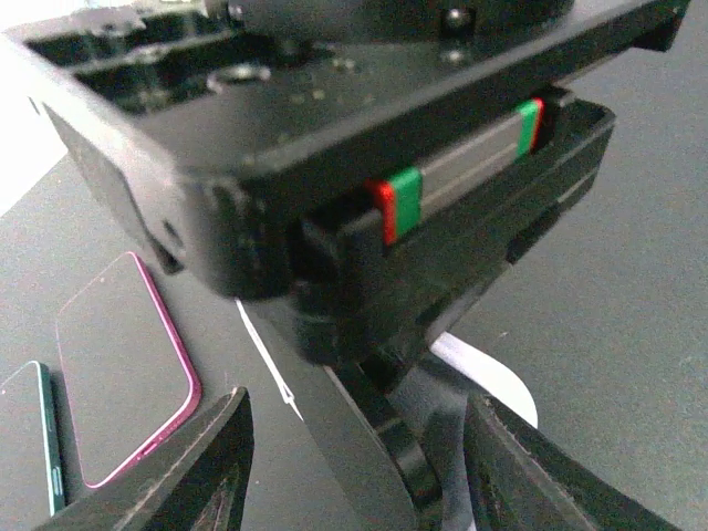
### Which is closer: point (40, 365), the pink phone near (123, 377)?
The pink phone near (123, 377).

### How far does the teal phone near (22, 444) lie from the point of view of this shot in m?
0.239 metres.

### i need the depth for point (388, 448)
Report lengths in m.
0.082 metres.

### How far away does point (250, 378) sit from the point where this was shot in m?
0.209 metres.

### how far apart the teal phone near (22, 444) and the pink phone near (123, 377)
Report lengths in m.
0.069 metres.

